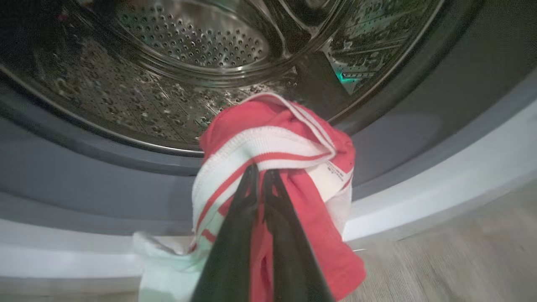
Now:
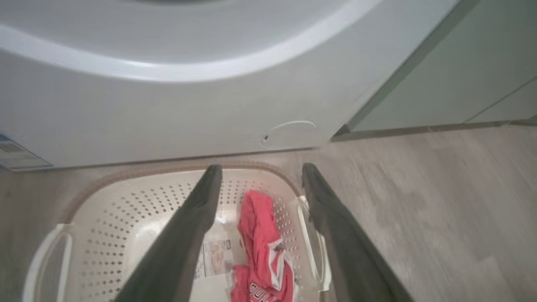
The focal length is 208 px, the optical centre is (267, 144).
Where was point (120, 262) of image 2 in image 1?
out of view
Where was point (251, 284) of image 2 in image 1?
out of view
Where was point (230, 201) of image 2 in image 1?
out of view
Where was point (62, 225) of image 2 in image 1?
out of view
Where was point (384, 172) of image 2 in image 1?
[435, 271]
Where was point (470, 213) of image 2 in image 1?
out of view
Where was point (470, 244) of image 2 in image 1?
out of view
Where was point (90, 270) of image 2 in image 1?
out of view
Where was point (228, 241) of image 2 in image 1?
out of view
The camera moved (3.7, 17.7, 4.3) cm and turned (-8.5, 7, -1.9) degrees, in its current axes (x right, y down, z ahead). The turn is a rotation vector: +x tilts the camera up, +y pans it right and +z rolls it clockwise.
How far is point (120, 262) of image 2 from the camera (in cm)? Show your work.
Match in image 1: out of view, so can't triangulate
Estimated depth ≈ 31.9 cm
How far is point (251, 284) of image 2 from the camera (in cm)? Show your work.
Match in image 1: out of view, so can't triangulate
Estimated depth ≈ 29.8 cm
